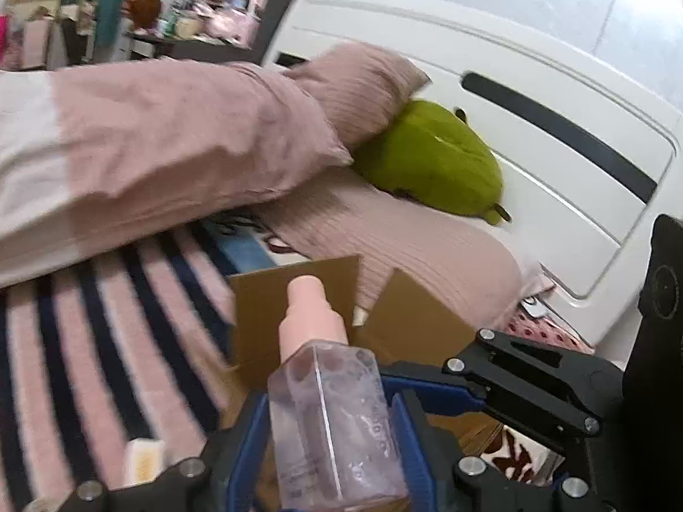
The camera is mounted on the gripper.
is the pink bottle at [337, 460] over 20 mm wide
yes
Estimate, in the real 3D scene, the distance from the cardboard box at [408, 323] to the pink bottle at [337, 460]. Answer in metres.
0.226 m
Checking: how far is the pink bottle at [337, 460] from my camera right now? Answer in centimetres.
9.0 cm
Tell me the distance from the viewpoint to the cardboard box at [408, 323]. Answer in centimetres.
30.5 cm
